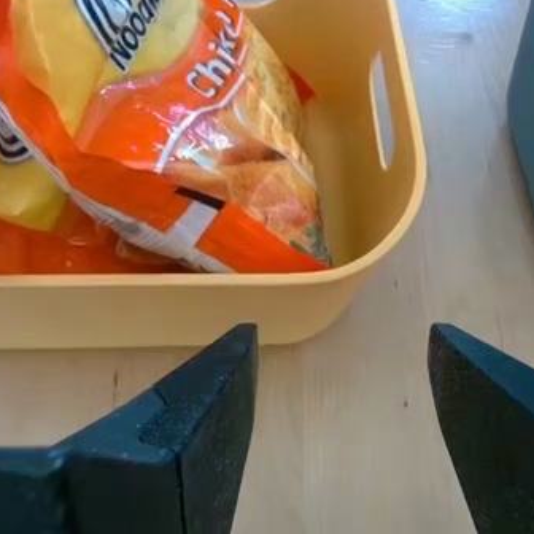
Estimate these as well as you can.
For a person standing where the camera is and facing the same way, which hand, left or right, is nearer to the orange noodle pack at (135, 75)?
left
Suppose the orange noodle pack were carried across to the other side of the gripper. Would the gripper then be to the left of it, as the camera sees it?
yes
